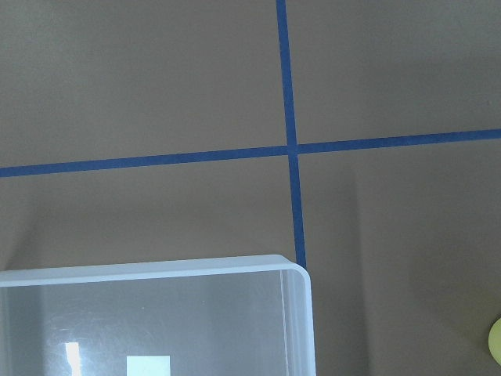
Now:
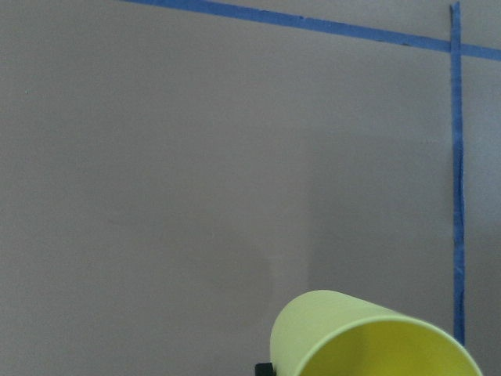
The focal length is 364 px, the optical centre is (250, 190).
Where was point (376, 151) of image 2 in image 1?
out of view
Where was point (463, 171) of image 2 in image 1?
out of view
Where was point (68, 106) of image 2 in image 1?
[405, 218]
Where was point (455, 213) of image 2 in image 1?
out of view
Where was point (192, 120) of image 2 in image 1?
[482, 214]
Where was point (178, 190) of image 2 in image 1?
[479, 262]
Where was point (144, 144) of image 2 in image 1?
[454, 235]
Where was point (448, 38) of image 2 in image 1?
out of view
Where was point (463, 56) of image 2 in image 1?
out of view
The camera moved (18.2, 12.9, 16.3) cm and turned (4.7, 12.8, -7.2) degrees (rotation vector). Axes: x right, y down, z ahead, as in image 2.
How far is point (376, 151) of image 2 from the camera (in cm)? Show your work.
Same point in image 1: out of view, so can't triangulate
Depth by eye ~ 27.6 cm
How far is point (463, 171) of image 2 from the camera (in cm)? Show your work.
Same point in image 1: out of view, so can't triangulate
Depth by eye ~ 29.1 cm
